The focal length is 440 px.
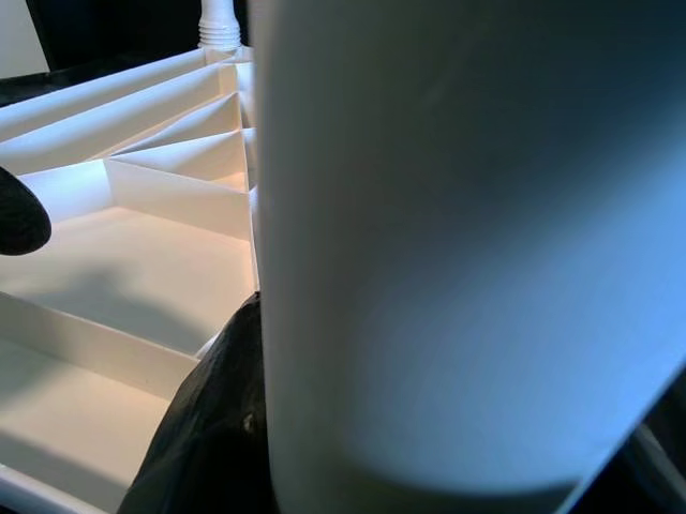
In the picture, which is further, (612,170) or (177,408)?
(177,408)

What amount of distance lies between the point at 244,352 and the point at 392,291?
3.0 cm

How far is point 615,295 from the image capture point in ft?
0.153

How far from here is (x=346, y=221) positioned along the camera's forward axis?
4.5cm

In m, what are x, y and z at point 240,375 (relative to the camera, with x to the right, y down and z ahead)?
(-0.015, 0.018, 0.064)

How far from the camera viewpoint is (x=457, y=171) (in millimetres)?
43

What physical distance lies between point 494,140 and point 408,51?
0.038ft

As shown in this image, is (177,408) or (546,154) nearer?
(546,154)

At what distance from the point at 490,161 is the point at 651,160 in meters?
0.014

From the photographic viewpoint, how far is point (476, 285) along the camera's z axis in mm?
48

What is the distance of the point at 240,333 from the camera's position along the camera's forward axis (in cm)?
7.1

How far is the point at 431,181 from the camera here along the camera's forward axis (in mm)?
43

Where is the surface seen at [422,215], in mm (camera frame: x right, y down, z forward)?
(8, -4, 45)

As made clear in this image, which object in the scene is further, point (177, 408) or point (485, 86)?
point (177, 408)

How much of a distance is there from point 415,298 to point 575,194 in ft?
0.064

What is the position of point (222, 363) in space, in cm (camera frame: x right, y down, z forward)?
(-1.8, 1.7, 6.6)

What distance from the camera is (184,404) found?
0.204 ft

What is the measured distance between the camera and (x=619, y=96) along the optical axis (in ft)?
0.126

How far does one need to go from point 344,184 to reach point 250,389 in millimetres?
36

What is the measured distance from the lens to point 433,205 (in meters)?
0.044

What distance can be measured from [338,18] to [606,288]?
0.128 ft
